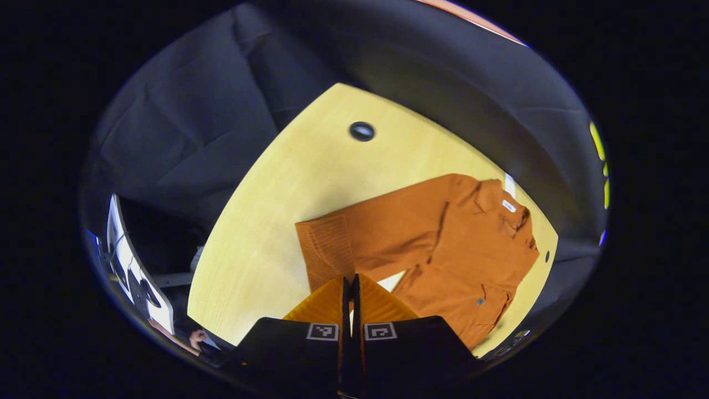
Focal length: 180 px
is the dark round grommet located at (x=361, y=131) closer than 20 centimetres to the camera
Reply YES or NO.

NO

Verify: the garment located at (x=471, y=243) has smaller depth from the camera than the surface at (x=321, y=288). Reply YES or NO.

NO

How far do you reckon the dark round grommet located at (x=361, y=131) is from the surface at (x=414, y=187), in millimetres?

~156 millimetres

